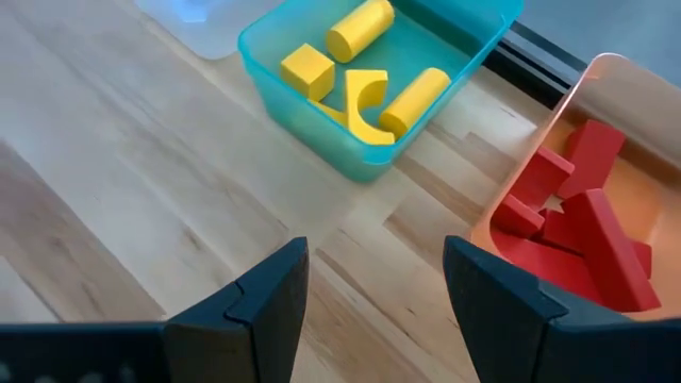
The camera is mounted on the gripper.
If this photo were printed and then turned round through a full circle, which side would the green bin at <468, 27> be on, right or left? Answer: right
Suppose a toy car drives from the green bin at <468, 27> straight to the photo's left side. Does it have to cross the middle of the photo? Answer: yes
